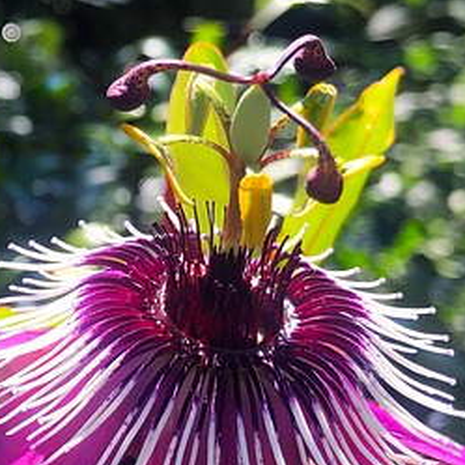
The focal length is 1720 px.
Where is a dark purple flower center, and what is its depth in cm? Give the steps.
Location: (223, 294)
Opposite edges: (165, 277), (288, 310)
Apparent size = sqrt((288 - 165)^2 + (310 - 277)^2) = 127 px
Actual size: about 1.9 cm
Distance from the camera = focal length * actual size / apparent size = 1720 * 1.9 / 127 = 25.7 cm
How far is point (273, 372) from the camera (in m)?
0.25
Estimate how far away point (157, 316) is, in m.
0.27
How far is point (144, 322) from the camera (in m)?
0.27
